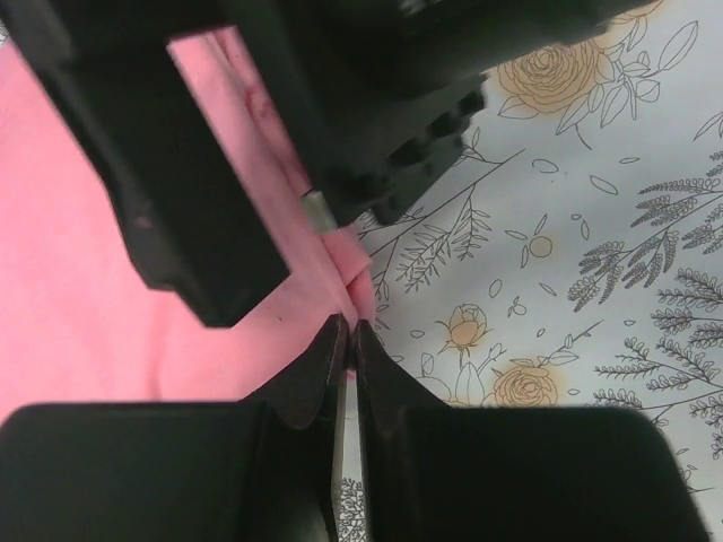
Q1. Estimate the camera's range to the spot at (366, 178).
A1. Roughly 3.6 in

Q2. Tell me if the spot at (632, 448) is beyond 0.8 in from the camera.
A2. Yes

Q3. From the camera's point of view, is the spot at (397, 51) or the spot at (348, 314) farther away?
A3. The spot at (348, 314)

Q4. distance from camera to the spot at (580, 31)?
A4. Roughly 2.9 in

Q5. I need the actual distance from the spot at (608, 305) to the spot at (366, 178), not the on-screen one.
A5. Roughly 5.7 in

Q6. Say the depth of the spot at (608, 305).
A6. Roughly 7.3 in

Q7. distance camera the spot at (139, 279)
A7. Roughly 7.9 in

